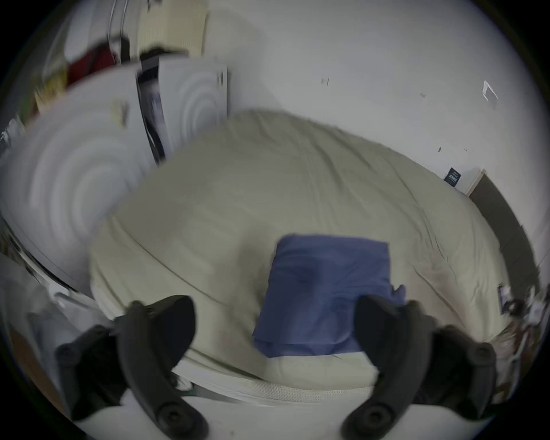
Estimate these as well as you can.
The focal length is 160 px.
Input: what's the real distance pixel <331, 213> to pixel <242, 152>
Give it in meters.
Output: That's roughly 0.333 metres.
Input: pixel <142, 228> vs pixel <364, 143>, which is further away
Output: Pixel <364, 143> is deeper.
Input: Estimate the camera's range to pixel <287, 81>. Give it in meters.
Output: That's 0.782 metres.
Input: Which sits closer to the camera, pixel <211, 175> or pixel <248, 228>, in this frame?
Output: Pretty sure it's pixel <248, 228>.
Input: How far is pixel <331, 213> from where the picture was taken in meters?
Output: It's about 0.358 metres away.
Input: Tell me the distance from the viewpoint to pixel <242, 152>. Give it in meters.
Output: I'd estimate 0.483 metres.
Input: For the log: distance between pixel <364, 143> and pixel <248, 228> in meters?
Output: That's roughly 0.838 metres.
